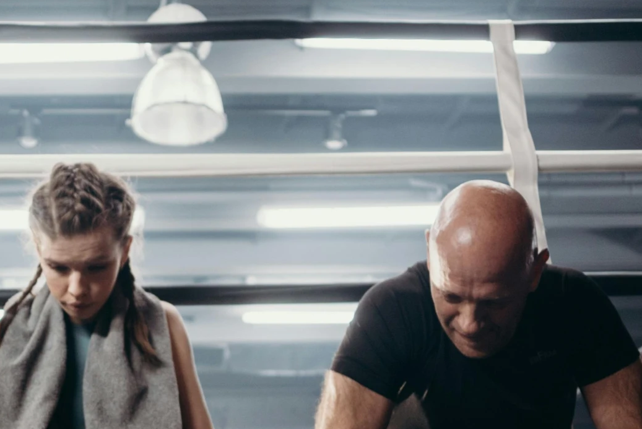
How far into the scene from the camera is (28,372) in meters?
1.29

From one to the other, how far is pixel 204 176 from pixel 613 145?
5334mm

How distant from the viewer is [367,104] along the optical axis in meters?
5.73

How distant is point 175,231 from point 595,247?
3243 mm

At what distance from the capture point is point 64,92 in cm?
490

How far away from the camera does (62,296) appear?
51.4 inches

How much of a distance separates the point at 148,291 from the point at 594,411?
2.37 feet

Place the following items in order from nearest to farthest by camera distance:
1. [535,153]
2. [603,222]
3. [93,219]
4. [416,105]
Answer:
[93,219], [535,153], [416,105], [603,222]

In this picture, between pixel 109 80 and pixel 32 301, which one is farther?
pixel 109 80

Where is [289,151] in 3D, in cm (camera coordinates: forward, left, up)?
(596, 22, 40)

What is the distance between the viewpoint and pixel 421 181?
6.41 metres

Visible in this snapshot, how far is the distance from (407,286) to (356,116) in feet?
15.1

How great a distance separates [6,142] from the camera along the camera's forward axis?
5568 mm

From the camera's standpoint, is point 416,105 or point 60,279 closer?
point 60,279

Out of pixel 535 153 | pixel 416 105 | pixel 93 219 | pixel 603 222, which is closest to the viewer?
pixel 93 219

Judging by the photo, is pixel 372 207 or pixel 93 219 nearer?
pixel 93 219

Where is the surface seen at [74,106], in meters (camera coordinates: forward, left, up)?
(5.49, 1.52, 0.67)

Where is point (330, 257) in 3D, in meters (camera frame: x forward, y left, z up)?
(7.07, -0.07, -0.34)

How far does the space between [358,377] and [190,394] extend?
0.96 feet

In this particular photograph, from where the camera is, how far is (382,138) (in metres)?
6.05

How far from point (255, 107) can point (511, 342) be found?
4435 mm

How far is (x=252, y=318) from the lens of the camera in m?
8.45

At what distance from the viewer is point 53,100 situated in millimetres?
5440
